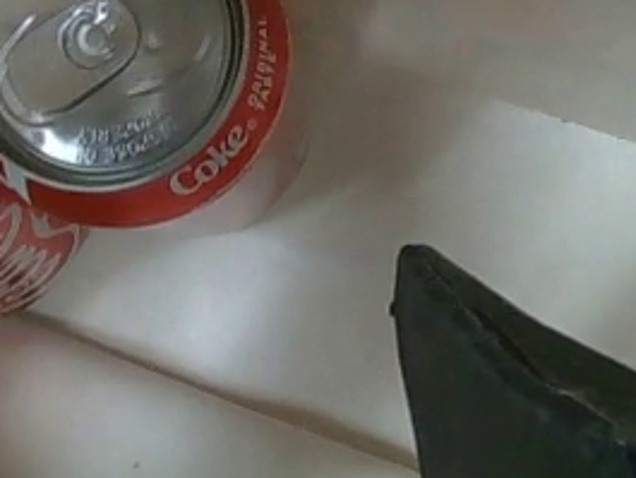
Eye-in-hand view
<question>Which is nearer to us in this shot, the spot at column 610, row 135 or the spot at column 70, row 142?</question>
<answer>spot at column 70, row 142</answer>
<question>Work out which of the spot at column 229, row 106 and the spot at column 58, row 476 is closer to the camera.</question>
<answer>spot at column 229, row 106</answer>
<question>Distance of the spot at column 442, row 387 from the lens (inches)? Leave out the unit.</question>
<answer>4.8</answer>
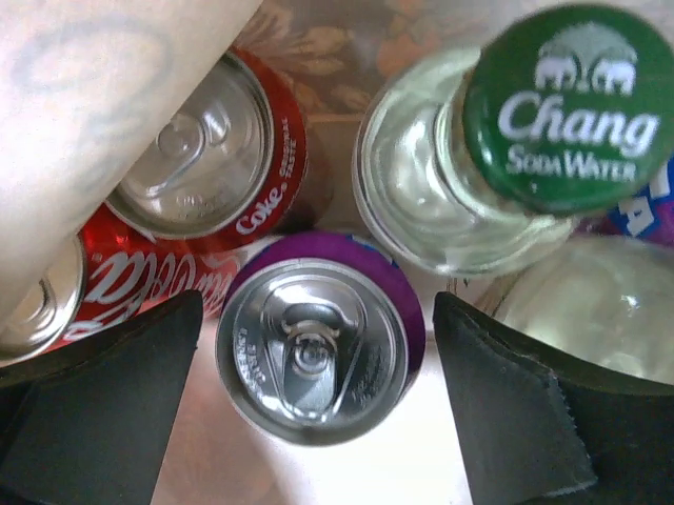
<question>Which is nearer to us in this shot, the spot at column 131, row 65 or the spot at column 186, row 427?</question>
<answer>spot at column 131, row 65</answer>
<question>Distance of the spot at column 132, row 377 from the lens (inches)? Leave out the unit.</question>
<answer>4.0</answer>
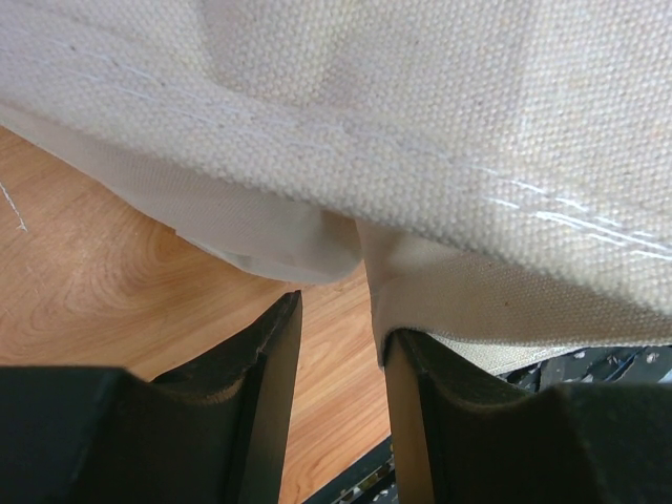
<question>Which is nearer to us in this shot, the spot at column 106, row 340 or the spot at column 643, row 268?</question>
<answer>spot at column 643, row 268</answer>
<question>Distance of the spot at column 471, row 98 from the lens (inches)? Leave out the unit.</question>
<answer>2.6</answer>
